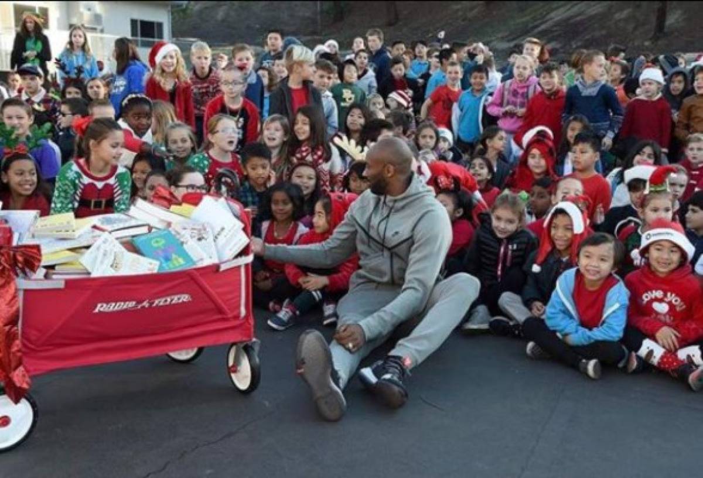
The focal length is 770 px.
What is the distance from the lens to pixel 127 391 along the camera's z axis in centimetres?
406

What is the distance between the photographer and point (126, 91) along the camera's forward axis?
28.6ft

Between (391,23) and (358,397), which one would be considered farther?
(391,23)

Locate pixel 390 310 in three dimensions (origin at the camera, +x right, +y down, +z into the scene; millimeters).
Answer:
(211, 385, 4148)

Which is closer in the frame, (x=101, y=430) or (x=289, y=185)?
(x=101, y=430)

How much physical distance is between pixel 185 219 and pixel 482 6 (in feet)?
105

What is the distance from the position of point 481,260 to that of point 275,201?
158 centimetres

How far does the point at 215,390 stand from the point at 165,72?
497 centimetres

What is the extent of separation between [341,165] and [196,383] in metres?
3.46

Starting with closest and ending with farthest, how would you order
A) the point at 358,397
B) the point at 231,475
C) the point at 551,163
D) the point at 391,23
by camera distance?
the point at 231,475, the point at 358,397, the point at 551,163, the point at 391,23

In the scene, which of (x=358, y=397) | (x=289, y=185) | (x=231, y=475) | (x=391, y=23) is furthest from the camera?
(x=391, y=23)

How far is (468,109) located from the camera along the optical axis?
9102 millimetres

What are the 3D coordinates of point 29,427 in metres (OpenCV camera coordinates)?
(-1.42, 0.83, 3.40)

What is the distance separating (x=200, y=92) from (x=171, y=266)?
210 inches

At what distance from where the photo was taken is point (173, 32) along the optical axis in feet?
132

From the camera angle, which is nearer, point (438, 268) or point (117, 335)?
point (117, 335)

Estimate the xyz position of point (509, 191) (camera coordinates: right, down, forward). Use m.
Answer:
(1.33, -0.40, 6.43)

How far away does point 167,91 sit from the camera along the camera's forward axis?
8164 mm

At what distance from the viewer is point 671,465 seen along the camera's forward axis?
3.33m

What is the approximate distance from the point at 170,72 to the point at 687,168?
5.21 meters

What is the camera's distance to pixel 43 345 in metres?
3.35

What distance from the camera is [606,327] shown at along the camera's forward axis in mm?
4336

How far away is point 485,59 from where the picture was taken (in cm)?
1117
